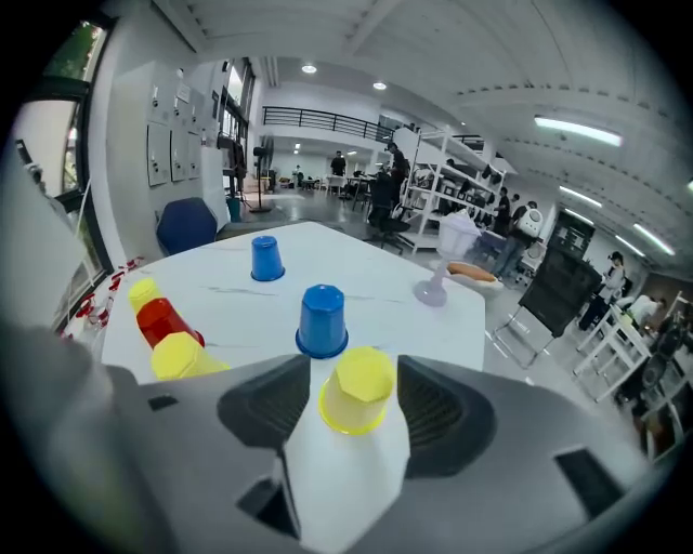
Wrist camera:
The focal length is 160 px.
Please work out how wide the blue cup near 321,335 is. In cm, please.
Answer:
5.0 centimetres
